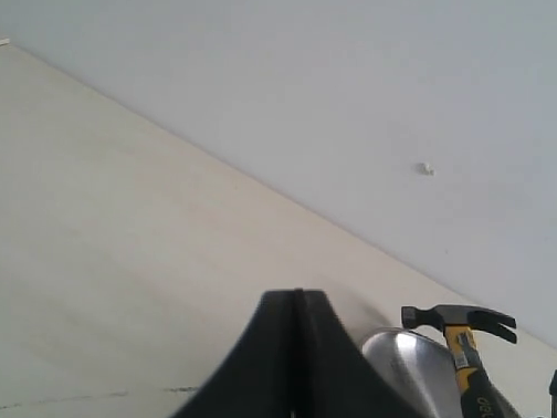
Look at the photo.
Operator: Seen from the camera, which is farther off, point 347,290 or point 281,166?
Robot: The farther one is point 281,166.
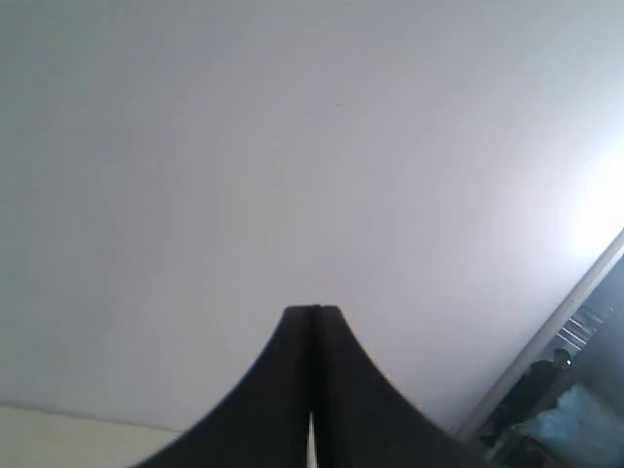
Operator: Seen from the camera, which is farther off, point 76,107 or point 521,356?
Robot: The farther one is point 521,356.
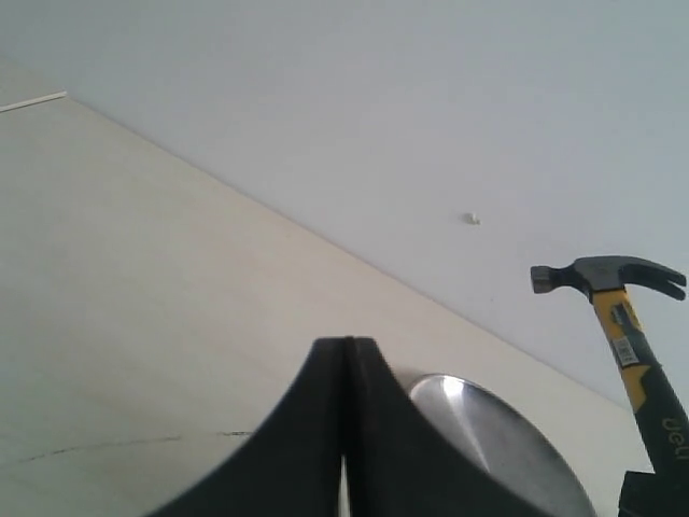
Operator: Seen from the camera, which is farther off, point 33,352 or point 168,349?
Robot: The farther one is point 168,349.
